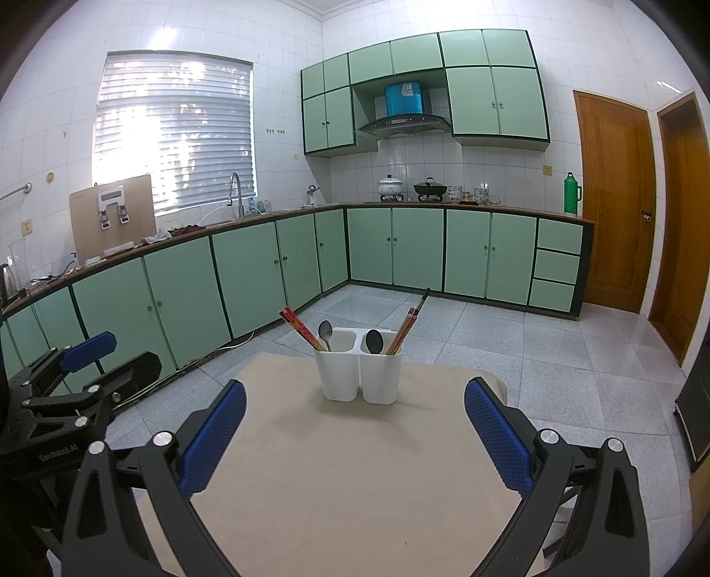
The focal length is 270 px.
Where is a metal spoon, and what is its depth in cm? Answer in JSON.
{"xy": [324, 329], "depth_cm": 48.2}
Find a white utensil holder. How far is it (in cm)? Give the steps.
Pixel: (349, 367)
Edge pixels: (316, 361), (400, 368)
Apparent size = √((400 − 316)² + (368 − 361)²) = 84 px
Real size ≈ 14.3 cm
Distance from the camera = focal length × real size / apparent size = 270 × 14.3 / 84 = 46.0 cm
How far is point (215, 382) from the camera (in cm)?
130.8
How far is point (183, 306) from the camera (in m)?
1.296
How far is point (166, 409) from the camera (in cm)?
106.2
